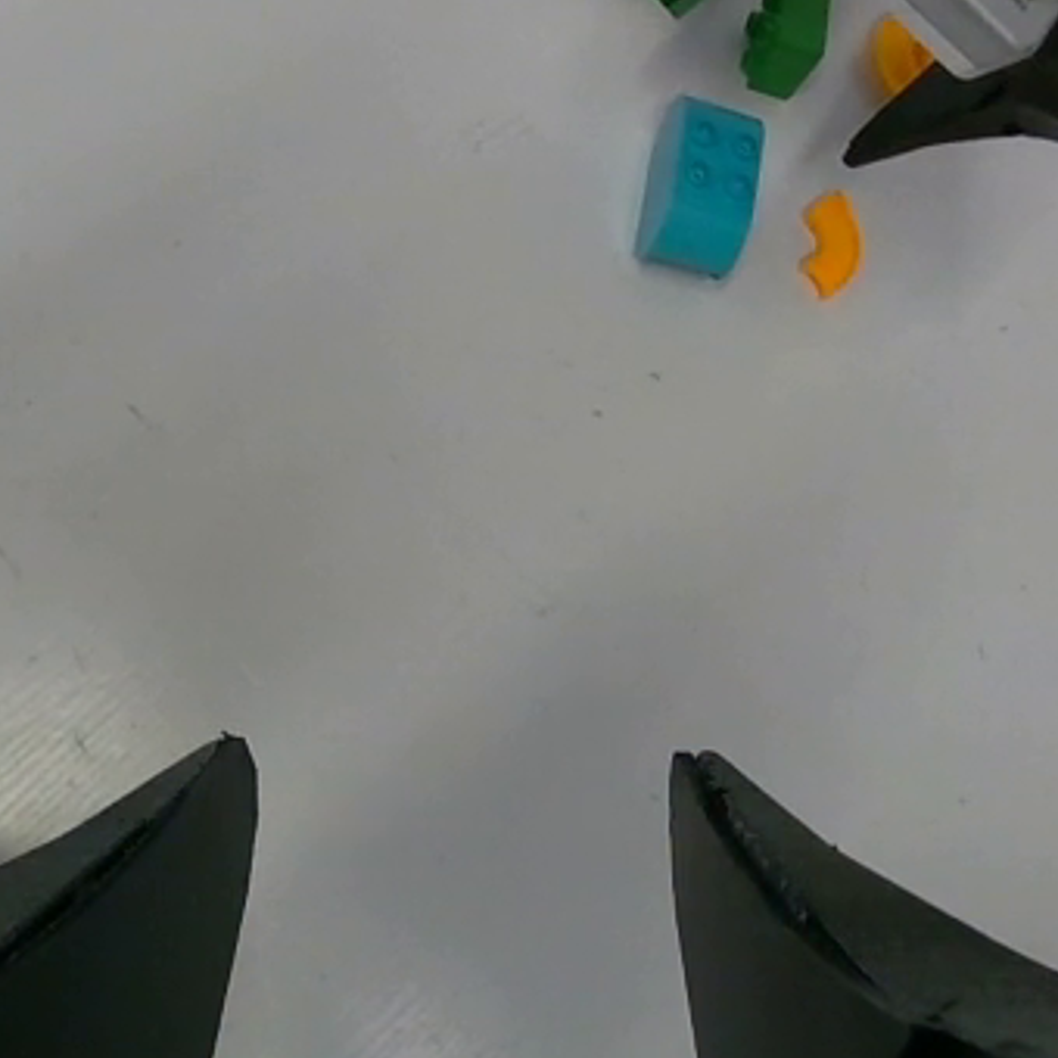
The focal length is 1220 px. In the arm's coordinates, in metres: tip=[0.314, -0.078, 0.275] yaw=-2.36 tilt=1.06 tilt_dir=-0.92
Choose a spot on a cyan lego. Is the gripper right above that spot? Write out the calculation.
Cyan lego: pixel (707, 154)
Where the gripper would land: (314, 808)
Offset right in the image ≈ 0.129 m
Offset up in the image ≈ 0.232 m
Image right, in the arm's axes = (cos(yaw), sin(yaw)) = (cos(-2.36), sin(-2.36)) = (-0.710, -0.704)
Image up, in the arm's axes = (-sin(yaw), cos(yaw)) = (0.704, -0.710)
Move = offset right · image right + offset up · image up = 0.129 · (-0.710, -0.704) + 0.232 · (0.704, -0.710) = (0.072, -0.256) m
Goal = tip + move = (0.314, -0.078) + (0.072, -0.256) = (0.386, -0.334) m
Length of the move = √(0.072² + (-0.256)²) = 0.266 m
Lined up (within 0.02 m)? 0.266 ≥ 0.02, so no
